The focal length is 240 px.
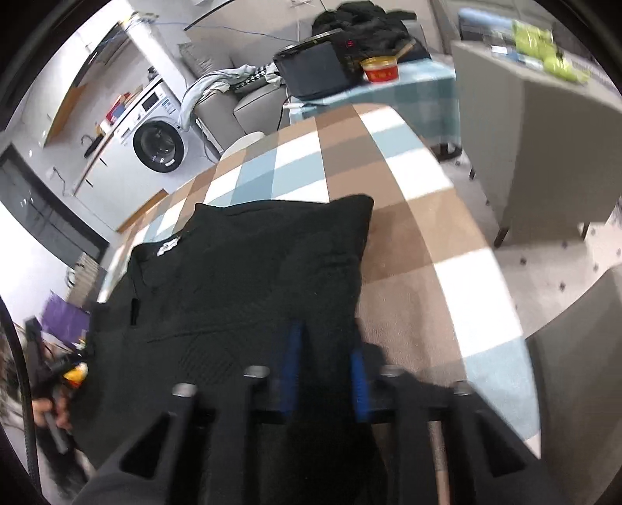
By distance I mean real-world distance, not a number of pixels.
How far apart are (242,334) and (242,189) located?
0.220 m

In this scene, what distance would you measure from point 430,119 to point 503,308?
75.4 centimetres

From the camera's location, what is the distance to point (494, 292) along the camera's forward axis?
0.381 ft

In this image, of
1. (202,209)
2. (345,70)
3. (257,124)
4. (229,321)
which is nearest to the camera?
(229,321)

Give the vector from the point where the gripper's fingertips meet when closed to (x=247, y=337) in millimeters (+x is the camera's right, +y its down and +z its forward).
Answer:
(-54, 14, 32)

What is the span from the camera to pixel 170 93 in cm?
107.0

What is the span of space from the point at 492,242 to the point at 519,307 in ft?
0.658

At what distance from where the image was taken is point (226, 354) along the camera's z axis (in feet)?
0.525

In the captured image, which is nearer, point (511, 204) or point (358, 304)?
point (358, 304)

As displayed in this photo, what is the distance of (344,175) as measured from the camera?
22.9 centimetres

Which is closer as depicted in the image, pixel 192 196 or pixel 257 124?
pixel 192 196

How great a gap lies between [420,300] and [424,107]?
73.6cm

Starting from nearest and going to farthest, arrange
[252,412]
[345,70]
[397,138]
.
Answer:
[252,412] → [397,138] → [345,70]

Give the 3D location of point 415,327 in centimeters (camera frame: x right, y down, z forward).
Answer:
(5.6, 3.5, 12.9)

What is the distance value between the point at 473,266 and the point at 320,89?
769mm

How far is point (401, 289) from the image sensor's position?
0.474 feet

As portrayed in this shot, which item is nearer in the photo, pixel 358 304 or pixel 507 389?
pixel 507 389

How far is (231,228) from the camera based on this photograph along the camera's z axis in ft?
0.784

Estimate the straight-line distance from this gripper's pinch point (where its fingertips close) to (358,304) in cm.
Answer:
3.5

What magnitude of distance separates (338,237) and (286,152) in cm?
21.9

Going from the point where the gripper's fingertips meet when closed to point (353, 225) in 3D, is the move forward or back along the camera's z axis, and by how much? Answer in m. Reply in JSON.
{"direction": "forward", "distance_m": 0.039}

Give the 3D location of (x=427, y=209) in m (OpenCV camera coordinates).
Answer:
(0.083, -0.044, 0.166)

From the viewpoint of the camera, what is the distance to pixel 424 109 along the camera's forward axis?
580mm

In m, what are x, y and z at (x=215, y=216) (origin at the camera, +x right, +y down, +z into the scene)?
(-0.128, -0.062, 0.266)

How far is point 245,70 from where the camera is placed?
106.3cm

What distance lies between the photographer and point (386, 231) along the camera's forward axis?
17.2 cm

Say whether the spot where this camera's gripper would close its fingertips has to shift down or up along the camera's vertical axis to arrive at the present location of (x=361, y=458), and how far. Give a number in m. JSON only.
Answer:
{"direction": "down", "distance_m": 0.069}
